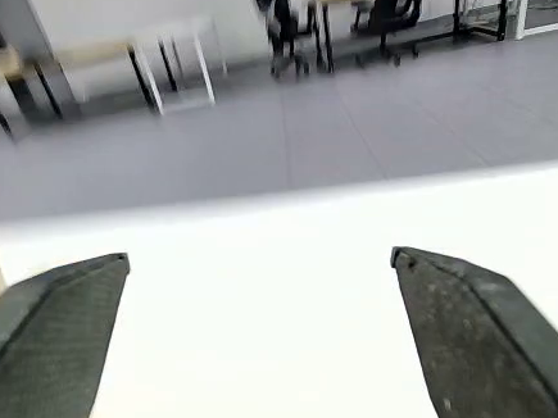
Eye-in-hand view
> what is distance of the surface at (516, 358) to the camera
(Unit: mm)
57 millimetres
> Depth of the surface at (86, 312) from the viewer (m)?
0.079 metres
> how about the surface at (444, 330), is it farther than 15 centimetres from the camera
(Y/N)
N
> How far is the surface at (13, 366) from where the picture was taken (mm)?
57 millimetres
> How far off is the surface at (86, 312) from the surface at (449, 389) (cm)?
7.3 centimetres
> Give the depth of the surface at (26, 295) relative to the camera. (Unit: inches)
2.6 inches
